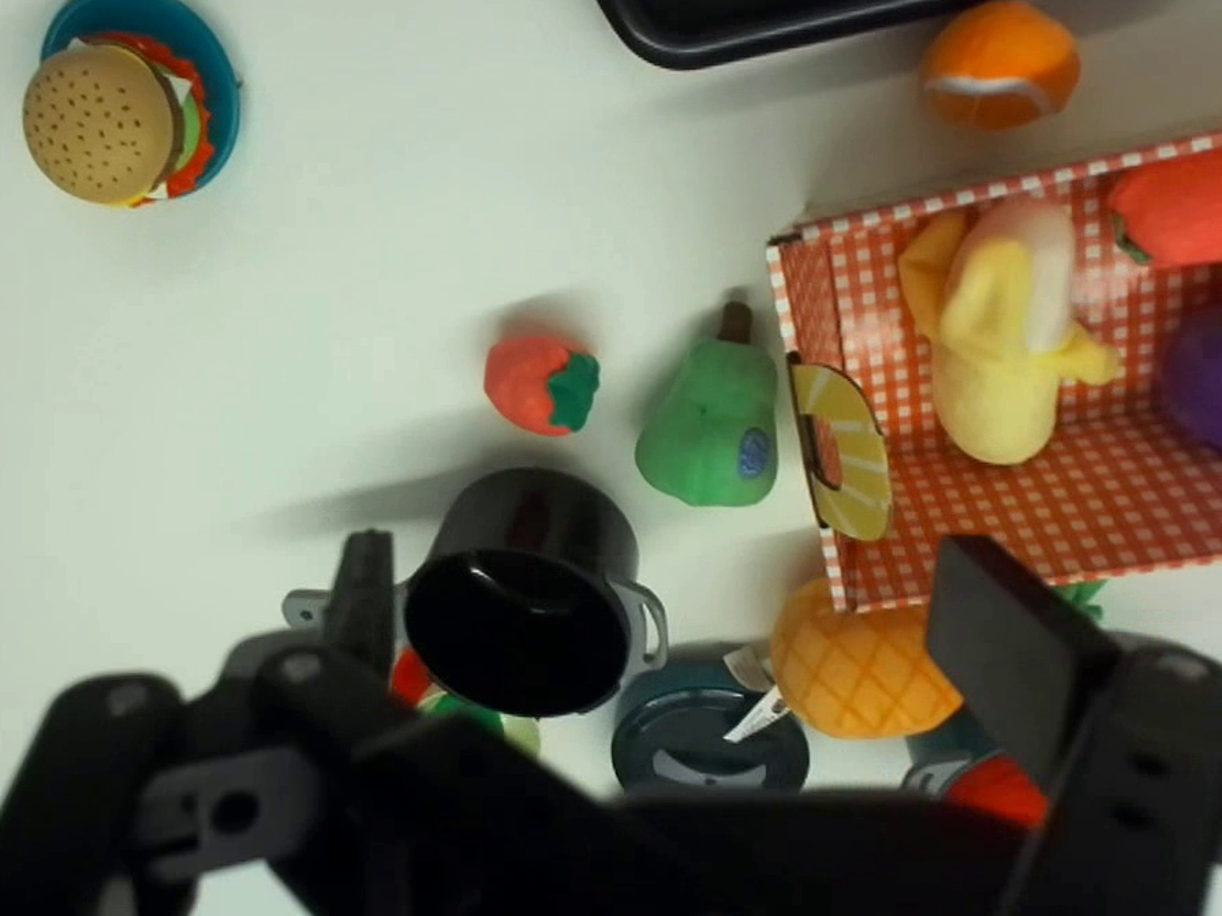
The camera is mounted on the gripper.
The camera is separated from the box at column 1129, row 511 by 44.0 centimeters.
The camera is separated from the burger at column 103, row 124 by 43.0 centimeters.
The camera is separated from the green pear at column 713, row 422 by 46.6 centimeters.
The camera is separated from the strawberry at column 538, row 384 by 47.9 centimeters.
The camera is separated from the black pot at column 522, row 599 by 58.6 centimeters.
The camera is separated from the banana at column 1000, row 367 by 41.5 centimeters.
